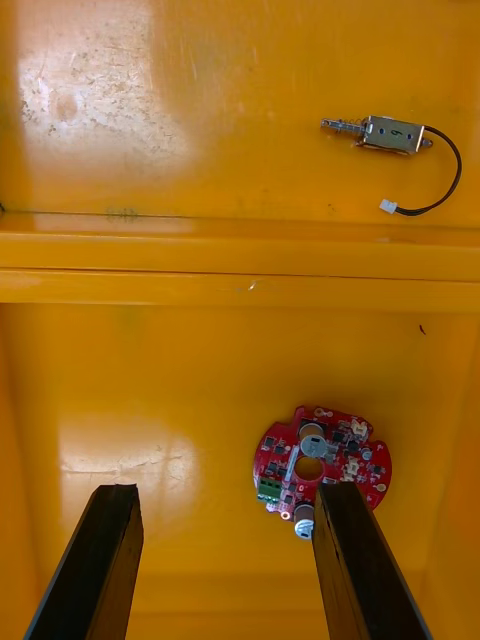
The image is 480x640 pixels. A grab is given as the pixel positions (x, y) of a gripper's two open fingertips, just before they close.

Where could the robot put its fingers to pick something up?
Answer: [[359, 177], [443, 106]]

